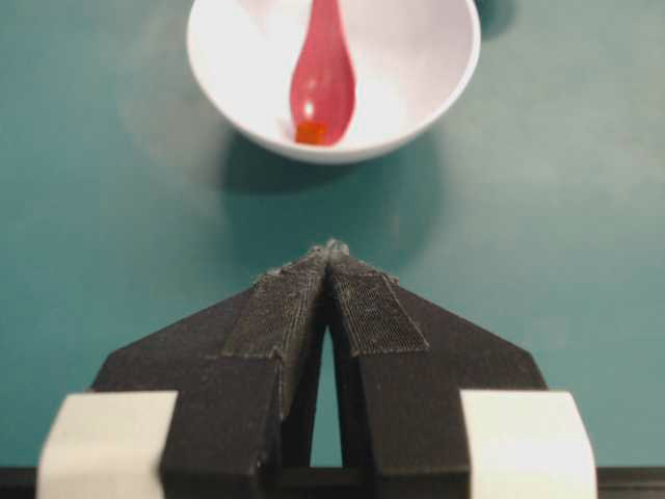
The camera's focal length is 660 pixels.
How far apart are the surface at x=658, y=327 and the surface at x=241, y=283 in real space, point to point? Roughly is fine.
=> 0.17 meters
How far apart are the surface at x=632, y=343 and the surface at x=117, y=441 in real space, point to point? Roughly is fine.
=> 0.25 meters
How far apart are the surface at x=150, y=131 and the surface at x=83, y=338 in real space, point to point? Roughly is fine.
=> 0.12 meters
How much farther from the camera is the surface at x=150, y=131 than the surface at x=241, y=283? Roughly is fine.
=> 0.05 meters
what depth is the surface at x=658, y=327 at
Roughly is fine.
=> 0.27 meters
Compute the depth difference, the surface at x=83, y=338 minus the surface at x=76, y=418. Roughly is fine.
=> 0.20 meters
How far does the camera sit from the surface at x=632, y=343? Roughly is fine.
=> 0.27 meters
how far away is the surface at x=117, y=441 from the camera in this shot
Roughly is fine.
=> 0.07 meters
